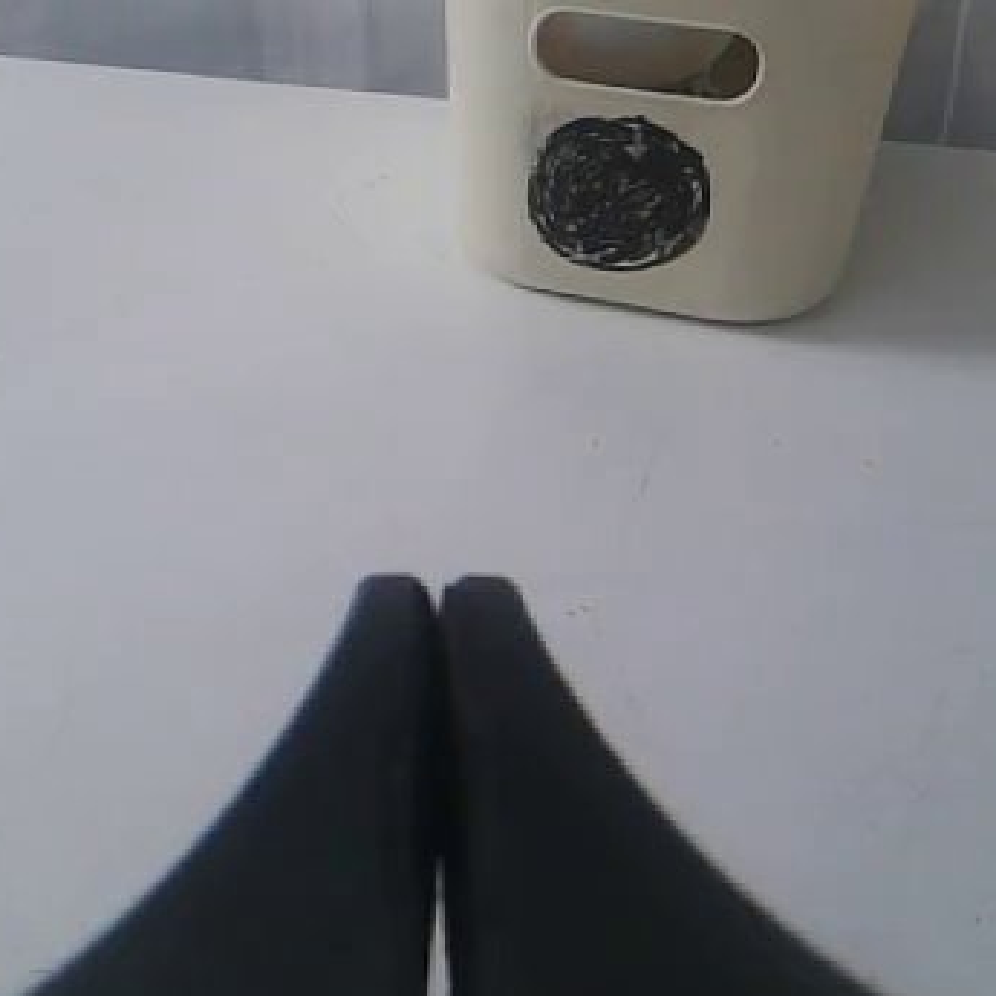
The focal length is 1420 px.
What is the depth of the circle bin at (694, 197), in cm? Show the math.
Real span: about 17.9 cm
Edge pixels: (448, 42), (894, 79)
Span in the image = sqrt((894 - 448)^2 + (79 - 42)^2) = 448 px
Depth = focal length * real span / span in the image = 1420 * 17.9 / 448 = 56.7 cm
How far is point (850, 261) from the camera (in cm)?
64.9
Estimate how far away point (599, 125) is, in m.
0.56
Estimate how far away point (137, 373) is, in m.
0.55
